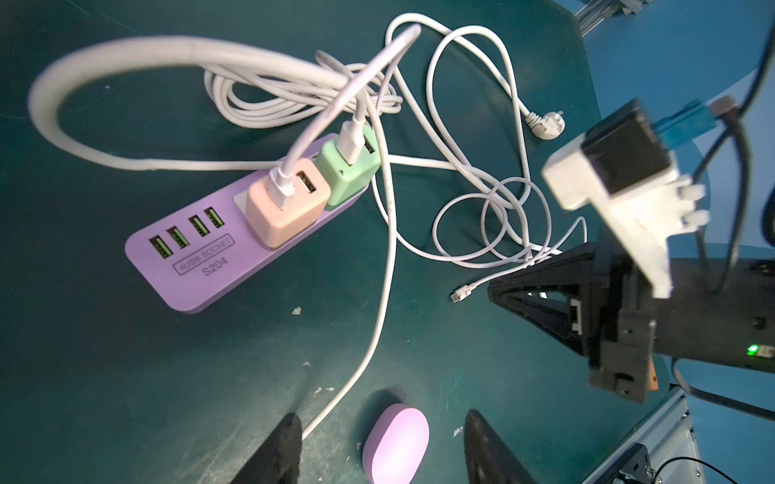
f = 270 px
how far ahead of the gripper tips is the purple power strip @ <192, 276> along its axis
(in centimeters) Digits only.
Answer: 7.2
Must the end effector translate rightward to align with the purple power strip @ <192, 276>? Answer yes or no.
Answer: no
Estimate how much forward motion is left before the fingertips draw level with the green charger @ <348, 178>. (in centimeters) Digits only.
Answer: 10.0
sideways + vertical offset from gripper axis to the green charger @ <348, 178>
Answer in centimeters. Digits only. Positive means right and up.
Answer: -2.0, 5.7
